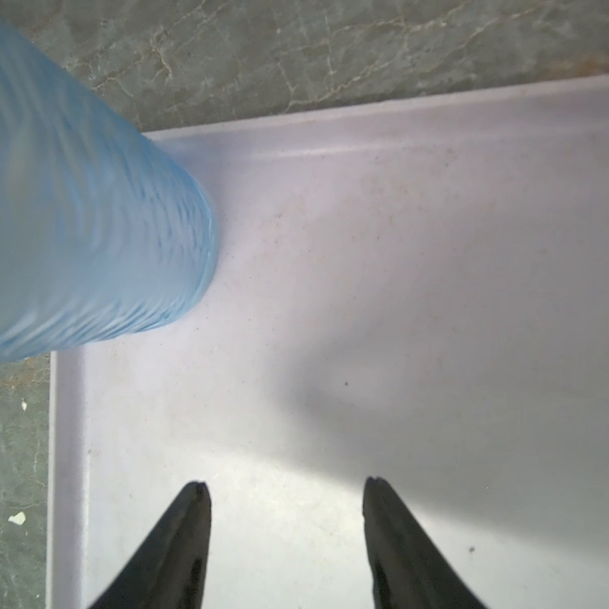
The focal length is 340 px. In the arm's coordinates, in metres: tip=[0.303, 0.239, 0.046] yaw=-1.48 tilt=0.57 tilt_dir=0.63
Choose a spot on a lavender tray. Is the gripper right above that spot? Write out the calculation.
Lavender tray: pixel (495, 265)
Where the gripper would land: (311, 447)
Gap right in the picture ≈ 0.061 m
Gap up in the picture ≈ 0.062 m
Picture right, in the arm's axes = (cos(yaw), sin(yaw)) = (cos(-1.48), sin(-1.48)) = (0.091, -0.996)
Picture up, in the arm's axes = (-sin(yaw), cos(yaw)) = (0.996, 0.091)
Move = gap right × picture right + gap up × picture up = 0.061 × (0.091, -0.996) + 0.062 × (0.996, 0.091) = (0.067, -0.055) m
Goal = tip + move = (0.303, 0.239) + (0.067, -0.055) = (0.370, 0.184) m
Length of the move = √(0.067² + (-0.055)²) = 0.087 m
Lined up (within 0.02 m)? 0.087 ≥ 0.02, so no
